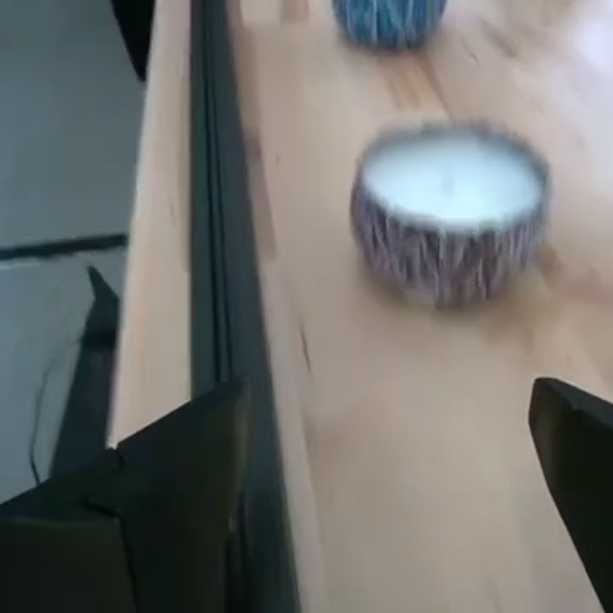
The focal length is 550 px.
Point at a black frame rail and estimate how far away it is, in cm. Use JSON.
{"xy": [229, 356], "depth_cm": 15.3}
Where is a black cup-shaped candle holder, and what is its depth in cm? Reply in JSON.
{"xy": [452, 177], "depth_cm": 16.6}
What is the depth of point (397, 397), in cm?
15.6
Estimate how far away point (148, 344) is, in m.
0.162
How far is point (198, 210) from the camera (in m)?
0.191
